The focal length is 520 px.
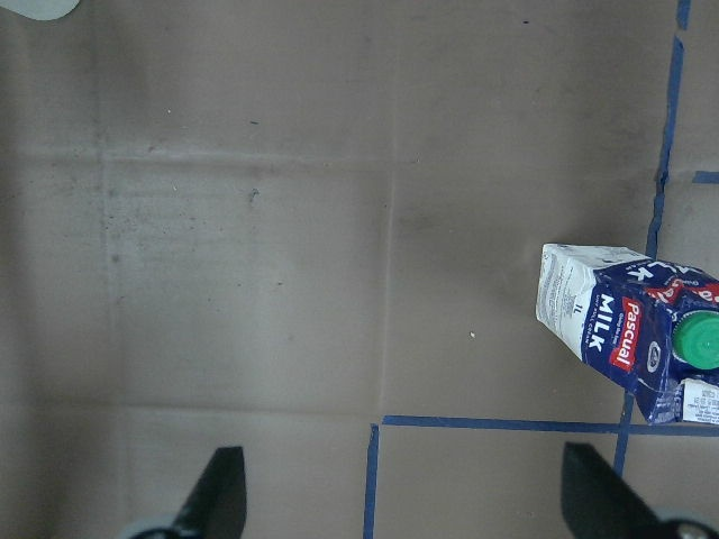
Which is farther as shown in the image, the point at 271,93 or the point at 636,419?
the point at 636,419

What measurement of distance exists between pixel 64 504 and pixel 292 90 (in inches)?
18.36

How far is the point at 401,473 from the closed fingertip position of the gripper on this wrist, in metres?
0.380

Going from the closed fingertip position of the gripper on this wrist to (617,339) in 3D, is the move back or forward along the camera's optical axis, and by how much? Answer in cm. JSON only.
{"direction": "forward", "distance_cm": 18.1}

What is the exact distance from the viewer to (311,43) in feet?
1.424

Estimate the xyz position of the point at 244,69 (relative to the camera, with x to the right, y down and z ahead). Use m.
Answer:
(-0.103, -0.167, 0.438)

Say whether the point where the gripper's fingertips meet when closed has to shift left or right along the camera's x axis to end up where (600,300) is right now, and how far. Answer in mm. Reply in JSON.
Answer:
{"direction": "right", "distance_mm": 149}

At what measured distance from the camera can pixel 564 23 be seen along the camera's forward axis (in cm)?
42.9

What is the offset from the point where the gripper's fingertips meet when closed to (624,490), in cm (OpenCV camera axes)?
(4.8, -0.9, -4.2)

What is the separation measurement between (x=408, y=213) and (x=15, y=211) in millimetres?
352

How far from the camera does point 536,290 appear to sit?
473mm

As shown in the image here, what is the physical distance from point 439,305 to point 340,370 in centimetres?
11.1

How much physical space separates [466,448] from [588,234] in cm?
23.3

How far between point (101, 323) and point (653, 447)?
54.0 centimetres

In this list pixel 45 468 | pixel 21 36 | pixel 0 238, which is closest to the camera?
pixel 21 36

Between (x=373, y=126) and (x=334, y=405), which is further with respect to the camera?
(x=334, y=405)

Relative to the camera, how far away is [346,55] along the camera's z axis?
436mm

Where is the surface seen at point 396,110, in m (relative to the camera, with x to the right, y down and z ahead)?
(0.025, -0.133, 0.444)

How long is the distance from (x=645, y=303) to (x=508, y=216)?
0.556 ft

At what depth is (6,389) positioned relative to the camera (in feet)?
1.630

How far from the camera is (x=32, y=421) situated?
0.503 meters

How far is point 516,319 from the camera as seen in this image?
479 millimetres

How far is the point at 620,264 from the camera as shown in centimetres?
36.1

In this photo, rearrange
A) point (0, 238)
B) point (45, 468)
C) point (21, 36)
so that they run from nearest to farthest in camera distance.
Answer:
point (21, 36), point (0, 238), point (45, 468)

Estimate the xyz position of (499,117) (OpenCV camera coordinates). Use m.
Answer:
(0.114, -0.127, 0.444)

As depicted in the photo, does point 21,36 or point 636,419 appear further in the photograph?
point 636,419

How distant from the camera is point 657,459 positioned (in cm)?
50.6
